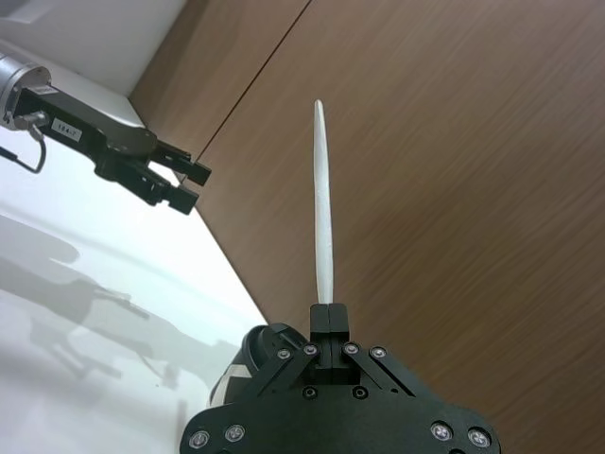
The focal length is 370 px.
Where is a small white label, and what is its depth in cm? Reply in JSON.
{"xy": [70, 130], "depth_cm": 28.3}
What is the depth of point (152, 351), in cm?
39.9
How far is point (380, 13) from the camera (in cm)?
55.7
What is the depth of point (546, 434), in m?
0.374
